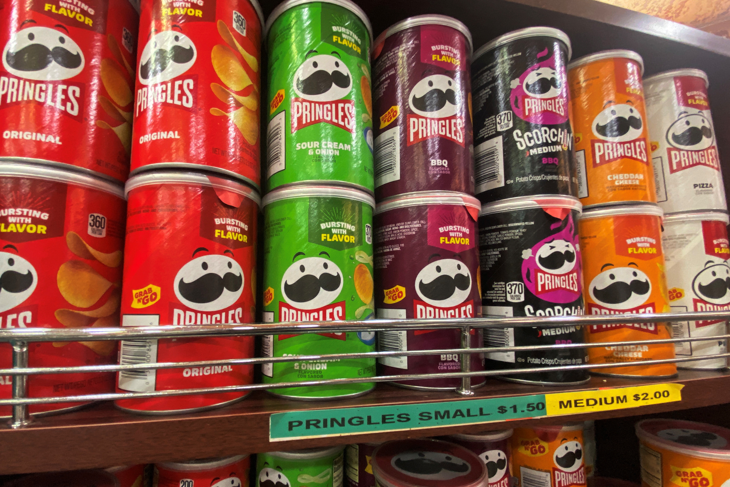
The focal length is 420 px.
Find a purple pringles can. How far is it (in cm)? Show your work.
Position in the image: (428, 280)
Edge pixels: (426, 191), (428, 388)
Apparent size = √((428 − 426)² + (388 − 191)²) = 197 px
Physical size ≈ 13.1 cm
Depth = focal length × physical size / apparent size = 420 × 13.1 / 197 = 27.9 cm
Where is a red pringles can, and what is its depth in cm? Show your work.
Position in the image: (188, 285)
Edge pixels: (179, 412), (195, 173)
Apparent size = √((195 − 179)² + (412 − 173)²) = 240 px
Physical size ≈ 13.4 cm
Depth = focal length × physical size / apparent size = 420 × 13.4 / 240 = 23.4 cm
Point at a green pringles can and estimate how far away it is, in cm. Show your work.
Position in the image: (318, 285)
Edge pixels: (317, 185), (320, 398)
Apparent size = √((320 − 317)² + (398 − 185)²) = 213 px
Physical size ≈ 13.1 cm
Depth = focal length × physical size / apparent size = 420 × 13.1 / 213 = 25.8 cm
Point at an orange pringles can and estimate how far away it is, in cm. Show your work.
Position in the image: (626, 287)
Edge pixels: (617, 205), (634, 376)
Apparent size = √((634 − 617)² + (376 − 205)²) = 172 px
Physical size ≈ 12.9 cm
Depth = focal length × physical size / apparent size = 420 × 12.9 / 172 = 31.5 cm
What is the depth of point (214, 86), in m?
0.252
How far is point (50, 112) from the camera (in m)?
0.234
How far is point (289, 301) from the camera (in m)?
0.250
